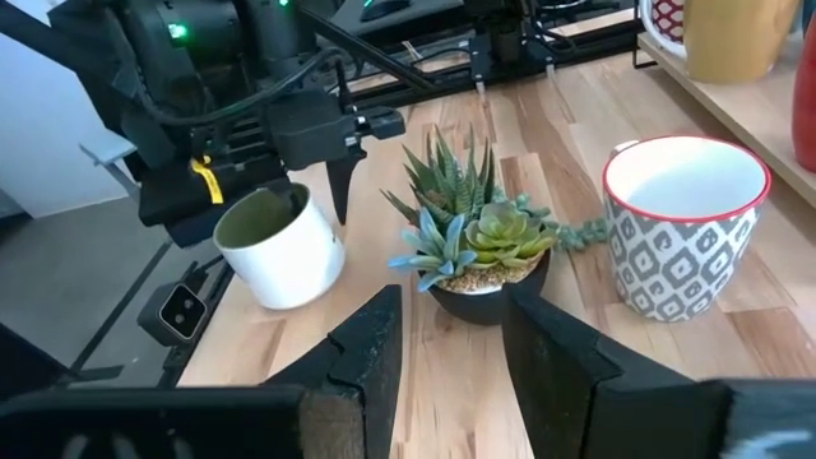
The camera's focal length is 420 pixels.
**Question:** If you counted objects on each side of the photo's vertical midline, which side's count, right or left, would leave out the white mug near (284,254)?
**Answer:** right

**Question:** Told to pick the object farther left in the photo, which should the robot choose: the white mug or the spiky plant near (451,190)?
**Answer:** the white mug

